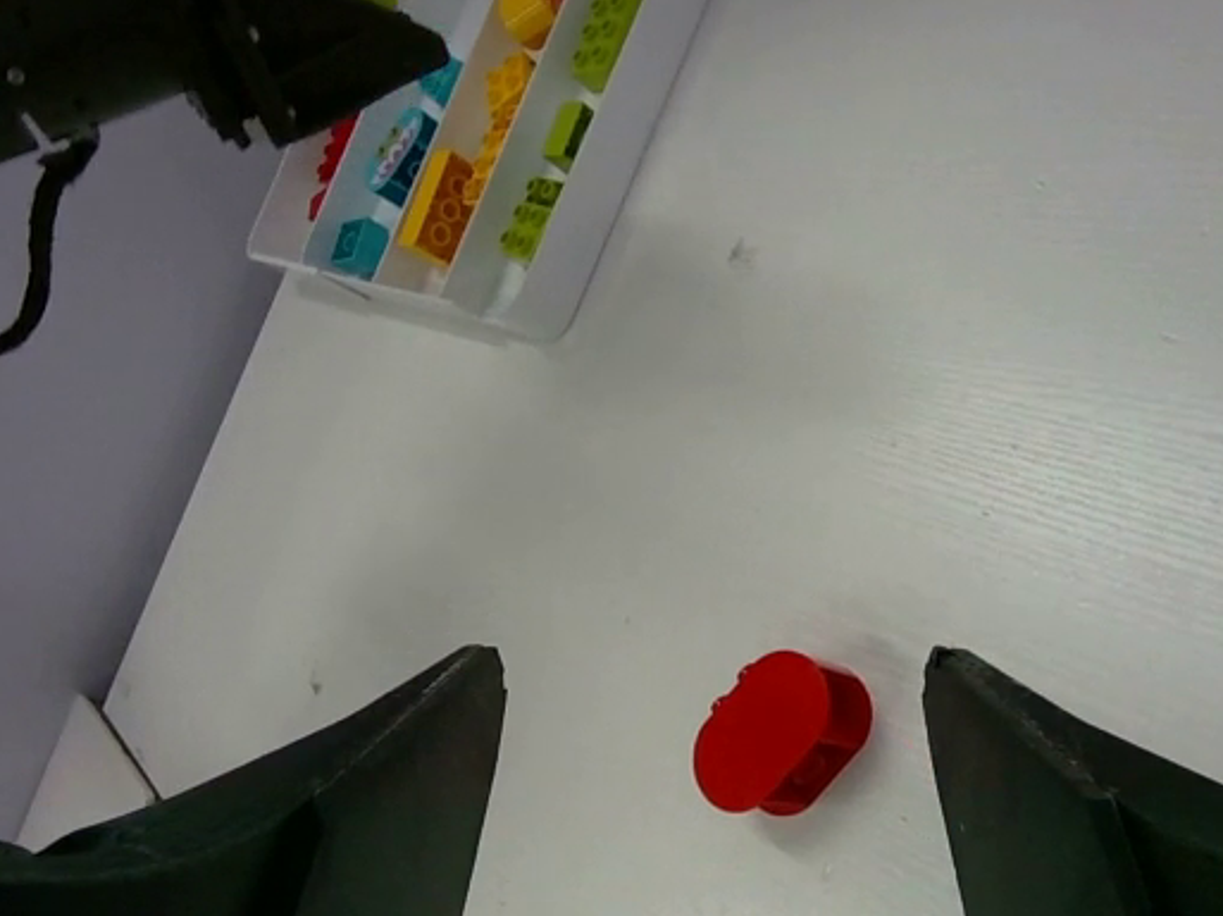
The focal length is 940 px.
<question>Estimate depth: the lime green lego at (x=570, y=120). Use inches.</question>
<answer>19.5 inches.</answer>
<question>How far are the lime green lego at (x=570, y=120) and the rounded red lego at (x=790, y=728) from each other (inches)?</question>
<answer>13.8 inches.</answer>
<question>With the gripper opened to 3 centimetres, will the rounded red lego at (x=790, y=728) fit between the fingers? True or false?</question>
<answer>False.</answer>
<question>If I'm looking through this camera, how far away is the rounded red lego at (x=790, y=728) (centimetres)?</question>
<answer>31.7 centimetres.</answer>
